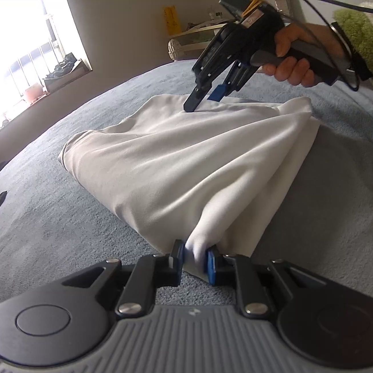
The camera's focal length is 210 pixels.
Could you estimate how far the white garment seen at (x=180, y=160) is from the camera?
18.9 centimetres
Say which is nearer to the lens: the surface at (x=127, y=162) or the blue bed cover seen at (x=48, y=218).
the surface at (x=127, y=162)
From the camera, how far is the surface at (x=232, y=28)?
20.8 centimetres
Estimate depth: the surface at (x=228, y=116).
23.8 centimetres
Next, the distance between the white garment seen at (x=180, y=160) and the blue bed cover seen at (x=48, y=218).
21.3 centimetres
